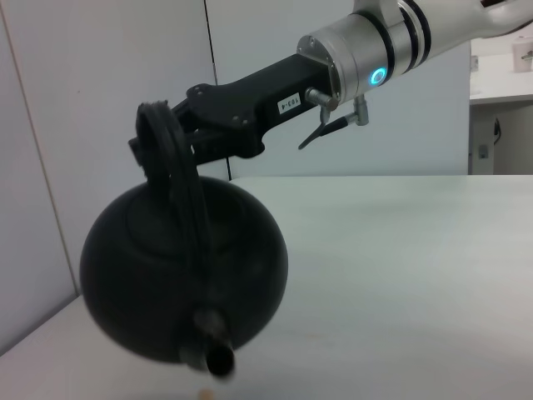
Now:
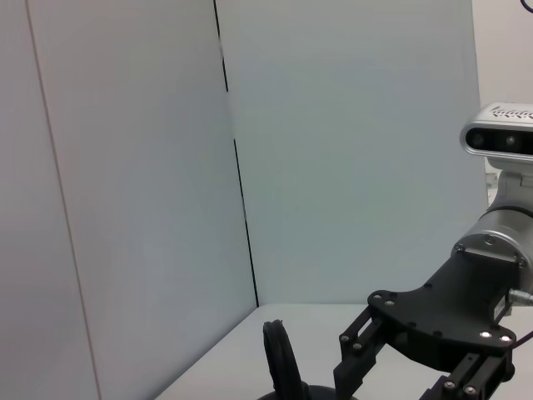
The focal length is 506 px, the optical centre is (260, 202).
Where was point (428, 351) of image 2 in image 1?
moved
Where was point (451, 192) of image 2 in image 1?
[433, 59]
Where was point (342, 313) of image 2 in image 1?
[314, 185]
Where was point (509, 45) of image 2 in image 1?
out of view
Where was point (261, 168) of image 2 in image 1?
[233, 32]
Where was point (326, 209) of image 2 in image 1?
hidden
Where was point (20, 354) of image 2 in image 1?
out of view
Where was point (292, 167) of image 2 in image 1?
[267, 30]
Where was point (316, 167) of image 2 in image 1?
[292, 31]
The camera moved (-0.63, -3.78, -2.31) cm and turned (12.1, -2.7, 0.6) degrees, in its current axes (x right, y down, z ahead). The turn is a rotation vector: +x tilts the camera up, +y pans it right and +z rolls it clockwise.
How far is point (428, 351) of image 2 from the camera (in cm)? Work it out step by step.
Match in image 1: it moved, so can't triangulate
Estimated depth ≈ 29.0 cm
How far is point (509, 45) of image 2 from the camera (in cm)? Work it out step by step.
Match in image 1: out of view, so can't triangulate
Estimated depth ≈ 126.1 cm
